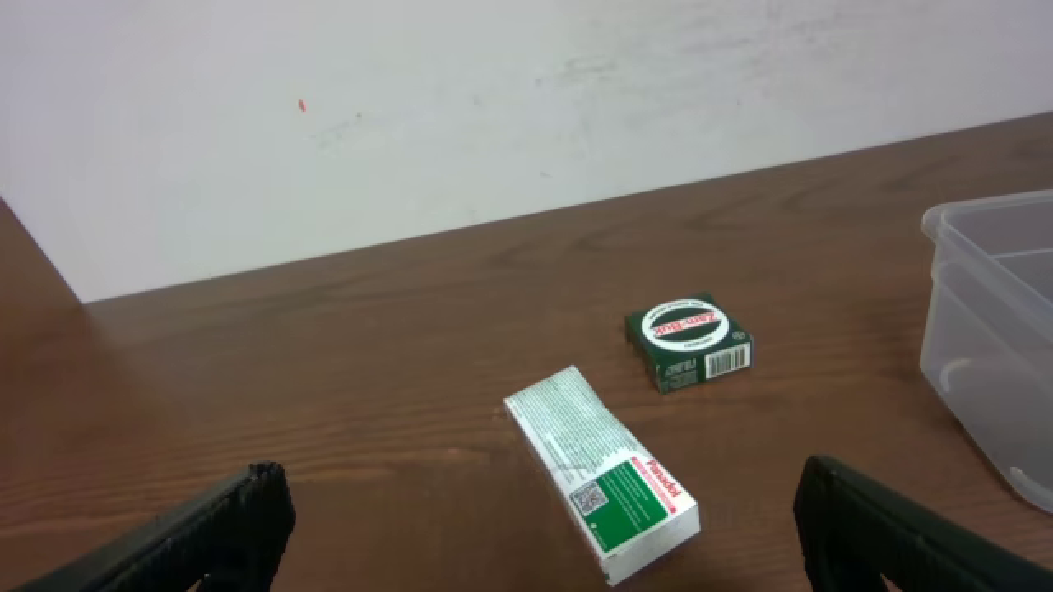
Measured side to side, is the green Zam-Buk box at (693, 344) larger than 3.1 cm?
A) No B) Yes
B)
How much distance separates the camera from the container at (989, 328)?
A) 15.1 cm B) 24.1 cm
B)
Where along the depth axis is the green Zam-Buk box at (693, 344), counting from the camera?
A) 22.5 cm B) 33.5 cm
B)
